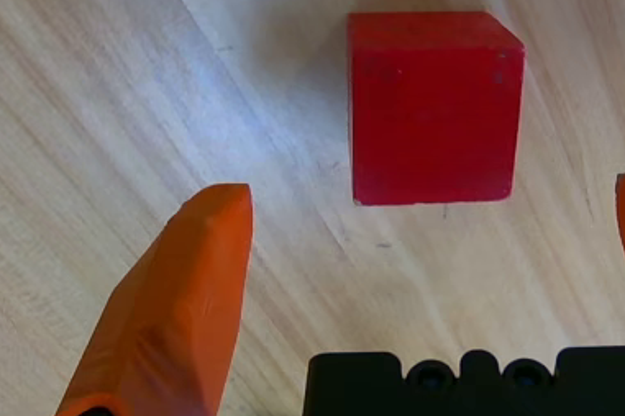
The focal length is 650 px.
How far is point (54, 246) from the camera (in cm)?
20.0
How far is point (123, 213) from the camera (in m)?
0.198
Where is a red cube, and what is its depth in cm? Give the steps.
Location: (433, 107)
Edge pixels: (351, 108), (520, 108)
Apparent size = 520 - 351 = 169 px
Physical size ≈ 4.0 cm
Distance = focal length × physical size / apparent size = 650 × 4.0 / 169 = 15.4 cm
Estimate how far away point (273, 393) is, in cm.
23.5
